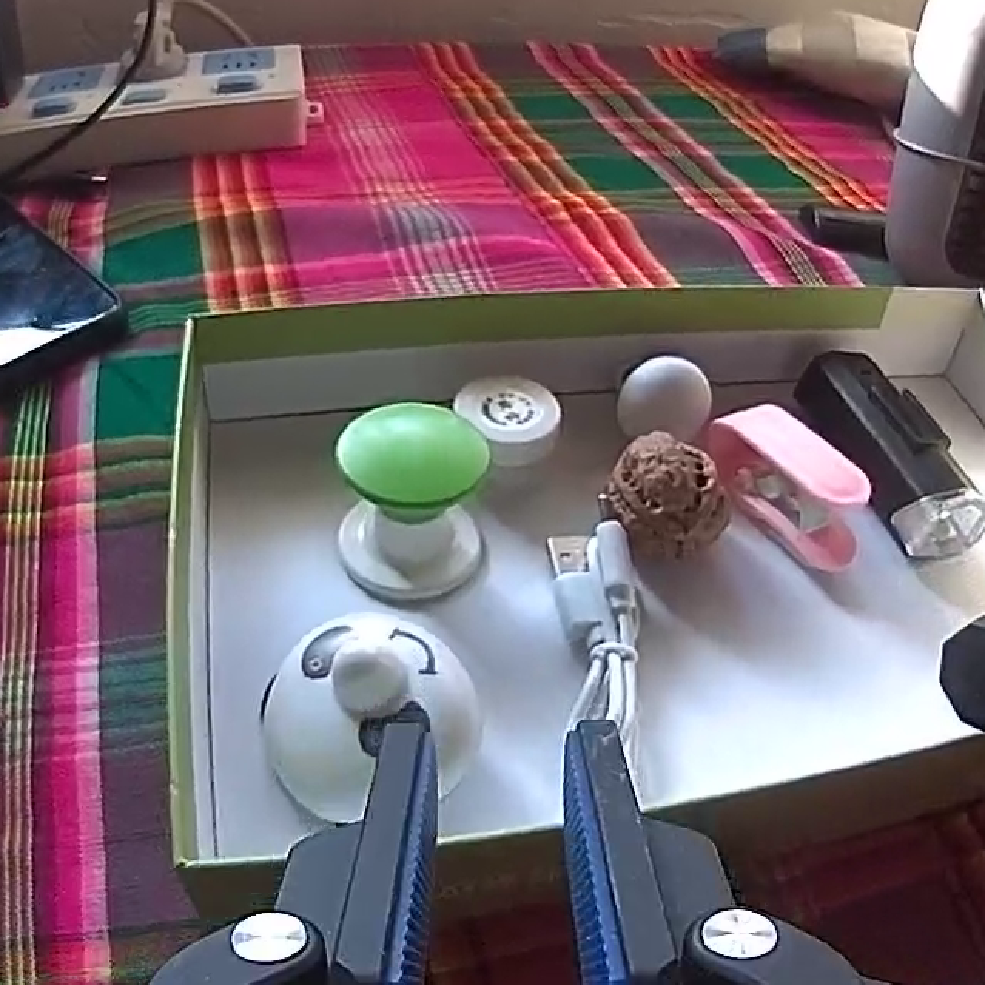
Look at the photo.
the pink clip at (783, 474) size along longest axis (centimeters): 4.6
